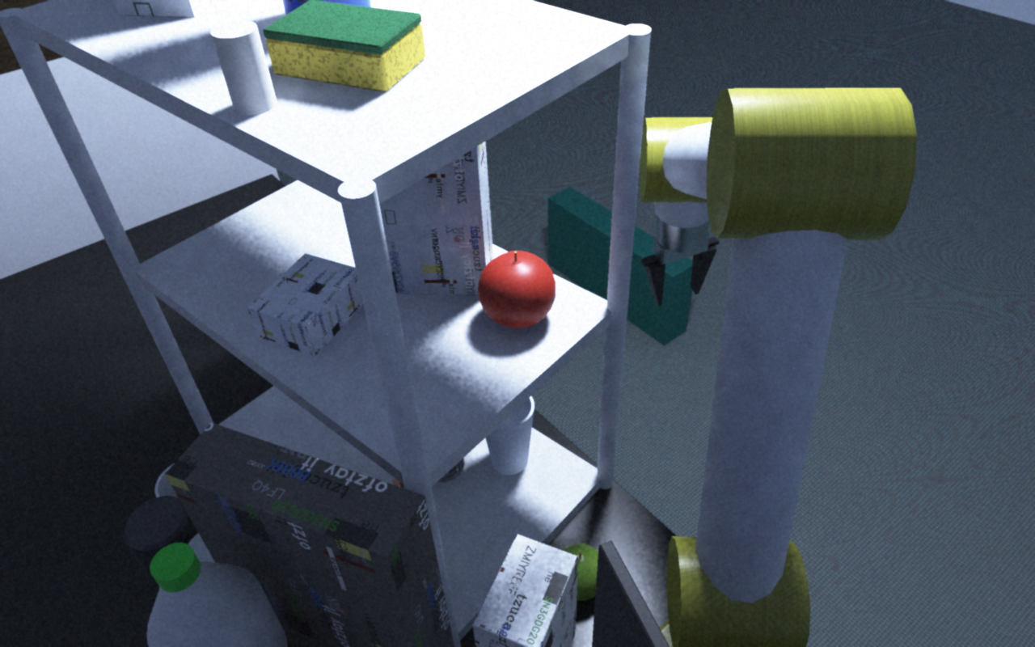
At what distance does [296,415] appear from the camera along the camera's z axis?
1.029 m

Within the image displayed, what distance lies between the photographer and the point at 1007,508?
191.1 cm

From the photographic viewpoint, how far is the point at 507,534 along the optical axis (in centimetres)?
88.4

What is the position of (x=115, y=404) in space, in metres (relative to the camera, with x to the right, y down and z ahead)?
(-0.566, 0.114, 1.079)

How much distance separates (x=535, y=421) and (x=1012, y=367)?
189.2 cm

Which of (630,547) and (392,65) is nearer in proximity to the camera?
(392,65)

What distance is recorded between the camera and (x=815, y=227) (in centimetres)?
45.9

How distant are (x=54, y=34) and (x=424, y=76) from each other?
318 millimetres

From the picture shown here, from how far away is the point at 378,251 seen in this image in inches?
17.43

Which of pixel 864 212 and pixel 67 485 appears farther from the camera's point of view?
pixel 67 485

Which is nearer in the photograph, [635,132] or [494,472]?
[635,132]

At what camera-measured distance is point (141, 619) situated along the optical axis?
0.841 m

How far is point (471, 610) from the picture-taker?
0.817 meters

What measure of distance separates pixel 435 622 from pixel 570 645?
0.185 metres

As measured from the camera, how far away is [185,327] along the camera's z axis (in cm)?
119.5

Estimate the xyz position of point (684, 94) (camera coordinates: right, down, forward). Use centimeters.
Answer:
(79.0, -108.4, 362.5)

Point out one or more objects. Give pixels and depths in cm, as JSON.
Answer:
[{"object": "box", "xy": [317, 542], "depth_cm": 58.1}]

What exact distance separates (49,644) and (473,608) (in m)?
0.457
